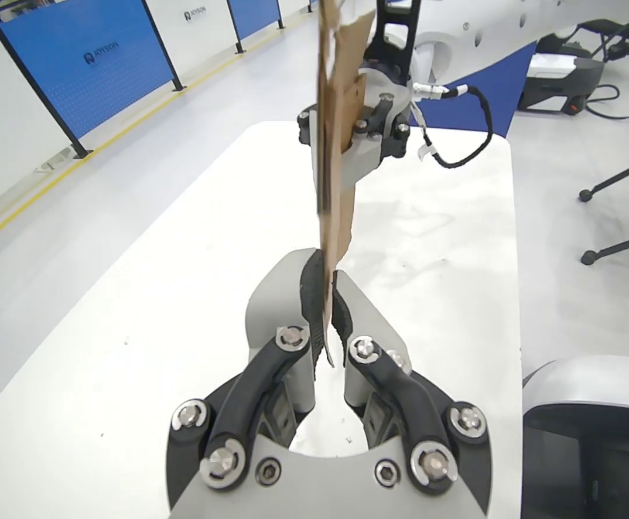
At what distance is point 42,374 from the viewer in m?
0.35

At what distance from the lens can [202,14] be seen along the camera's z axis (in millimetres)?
3411

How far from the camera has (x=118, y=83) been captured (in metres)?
2.75

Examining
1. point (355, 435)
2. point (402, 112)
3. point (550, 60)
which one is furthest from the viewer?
point (550, 60)

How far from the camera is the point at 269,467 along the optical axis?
0.193 feet

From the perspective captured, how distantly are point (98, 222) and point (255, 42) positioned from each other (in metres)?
3.95

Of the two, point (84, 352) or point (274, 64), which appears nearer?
point (84, 352)

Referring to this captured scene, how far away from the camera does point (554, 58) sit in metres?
1.74

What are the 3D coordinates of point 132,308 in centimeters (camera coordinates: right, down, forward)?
(-26.0, 7.0, 40.0)

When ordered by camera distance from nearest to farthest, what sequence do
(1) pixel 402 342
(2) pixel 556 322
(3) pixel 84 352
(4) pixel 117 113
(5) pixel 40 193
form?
(1) pixel 402 342
(3) pixel 84 352
(2) pixel 556 322
(5) pixel 40 193
(4) pixel 117 113

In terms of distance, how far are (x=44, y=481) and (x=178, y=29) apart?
13.916 ft

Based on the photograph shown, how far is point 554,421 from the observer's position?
54.1cm

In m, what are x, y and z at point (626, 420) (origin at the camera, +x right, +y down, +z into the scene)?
(0.608, 0.311, 0.450)

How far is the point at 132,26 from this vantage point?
2733 millimetres

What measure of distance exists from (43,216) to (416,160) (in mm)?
2565

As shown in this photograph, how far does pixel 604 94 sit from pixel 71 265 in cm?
393.3

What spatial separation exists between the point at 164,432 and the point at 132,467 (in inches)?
1.65

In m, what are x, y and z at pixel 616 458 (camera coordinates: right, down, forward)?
(0.595, 0.388, 0.445)

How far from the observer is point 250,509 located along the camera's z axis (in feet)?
0.16

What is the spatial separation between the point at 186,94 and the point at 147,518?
3.86 m

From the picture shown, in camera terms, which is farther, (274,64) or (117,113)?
(274,64)

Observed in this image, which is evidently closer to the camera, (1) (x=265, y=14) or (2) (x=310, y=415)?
(2) (x=310, y=415)

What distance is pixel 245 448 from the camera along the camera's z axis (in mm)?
60
